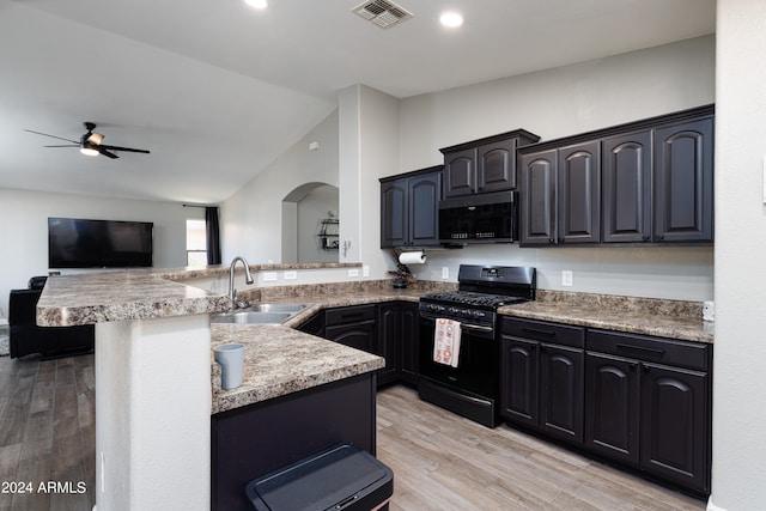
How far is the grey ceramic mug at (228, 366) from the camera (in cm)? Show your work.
Endpoints: (229, 343), (229, 390)
True size ≈ 12.5 cm
Apparent size = 390 − 343 = 47 px
Focal length ≈ 380 px
Depth = focal length × true size / apparent size = 380 × 12.5 / 47 = 101.1 cm
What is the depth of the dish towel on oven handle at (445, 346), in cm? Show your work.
Endpoints: (449, 318), (446, 365)
True size ≈ 36.5 cm
Apparent size = √((449 − 446)² + (365 − 318)²) = 47 px
Depth = focal length × true size / apparent size = 380 × 36.5 / 47 = 295.1 cm
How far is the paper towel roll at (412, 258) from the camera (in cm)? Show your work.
Endpoints: (398, 258), (426, 257)
True size ≈ 28.6 cm
Apparent size = √((426 − 398)² + (258 − 257)²) = 28 px
Depth = focal length × true size / apparent size = 380 × 28.6 / 28 = 388.1 cm
